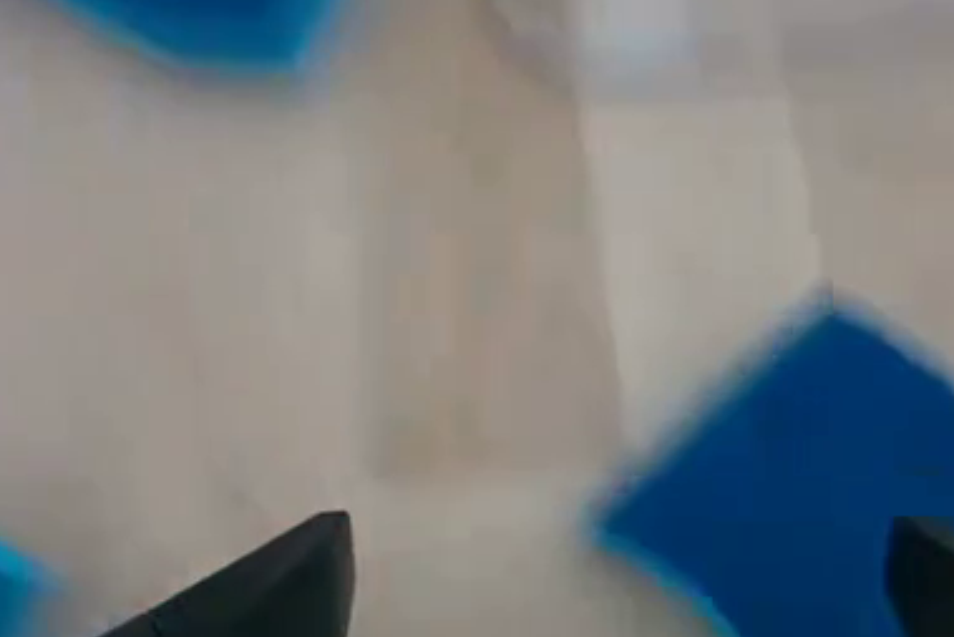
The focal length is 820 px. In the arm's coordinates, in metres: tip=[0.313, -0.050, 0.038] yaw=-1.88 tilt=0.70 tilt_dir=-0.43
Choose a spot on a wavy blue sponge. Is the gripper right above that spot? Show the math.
Wavy blue sponge: at (844, 444)
Where the gripper would land: (584, 589)
Error right in the picture ~ 0.052 m
Error up in the picture ~ 0.028 m
Picture right, in the arm's axes = (cos(yaw), sin(yaw)) = (cos(-1.88), sin(-1.88)) = (-0.304, -0.953)
Picture up, in the arm's axes = (-sin(yaw), cos(yaw)) = (0.953, -0.304)
Move = error right * picture right + error up * picture up = 0.052 * (-0.304, -0.953) + 0.028 * (0.953, -0.304) = (0.011, -0.058) m
Goal = tip + move = (0.313, -0.050) + (0.011, -0.058) = (0.324, -0.108) m
Distance to move = sqrt(0.011**2 + (-0.058)**2) = 0.059 m
Lined up (within 0.02 m)? 0.059 >= 0.02, so no
